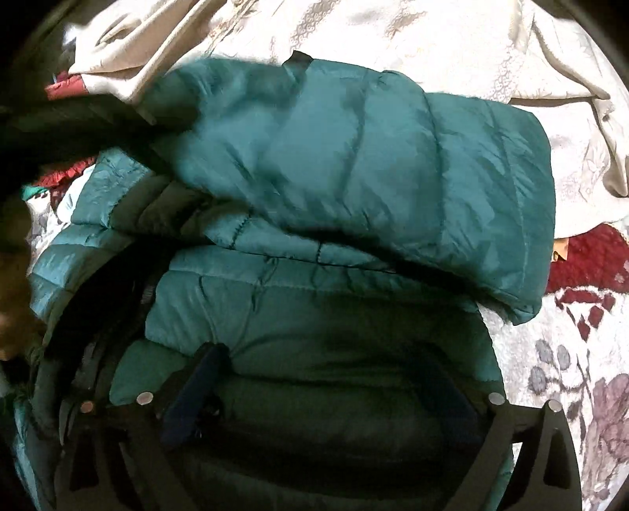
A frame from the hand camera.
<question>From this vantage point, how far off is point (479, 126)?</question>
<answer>101 millimeters or so.</answer>
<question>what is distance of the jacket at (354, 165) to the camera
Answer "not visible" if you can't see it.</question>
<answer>The camera is 108 millimeters from the jacket at (354, 165).</answer>
